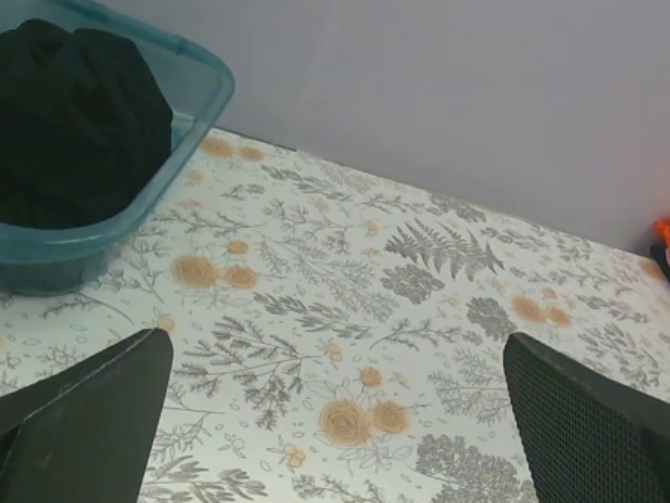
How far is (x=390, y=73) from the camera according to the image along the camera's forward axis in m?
0.69

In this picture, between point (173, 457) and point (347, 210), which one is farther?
point (347, 210)

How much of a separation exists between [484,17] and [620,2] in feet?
0.49

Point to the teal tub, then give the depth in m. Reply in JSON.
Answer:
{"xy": [194, 60], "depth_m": 0.626}

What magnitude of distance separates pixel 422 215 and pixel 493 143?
14.4cm

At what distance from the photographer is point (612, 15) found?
0.65 metres

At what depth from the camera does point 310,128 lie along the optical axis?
0.73m

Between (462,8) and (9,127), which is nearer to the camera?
(9,127)

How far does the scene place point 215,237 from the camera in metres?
0.54

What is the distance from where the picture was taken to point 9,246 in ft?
1.18

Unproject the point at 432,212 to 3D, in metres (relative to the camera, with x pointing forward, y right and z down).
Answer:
(0.713, 0.119, -0.048)

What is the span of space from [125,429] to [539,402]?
0.08 metres

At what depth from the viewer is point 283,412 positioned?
0.42m

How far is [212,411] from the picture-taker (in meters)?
0.41

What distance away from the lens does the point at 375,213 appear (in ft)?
2.19

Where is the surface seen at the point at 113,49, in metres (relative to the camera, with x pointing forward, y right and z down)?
(0.499, -0.187, -0.171)

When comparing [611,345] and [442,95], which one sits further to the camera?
[442,95]

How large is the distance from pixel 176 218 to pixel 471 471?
1.108 ft
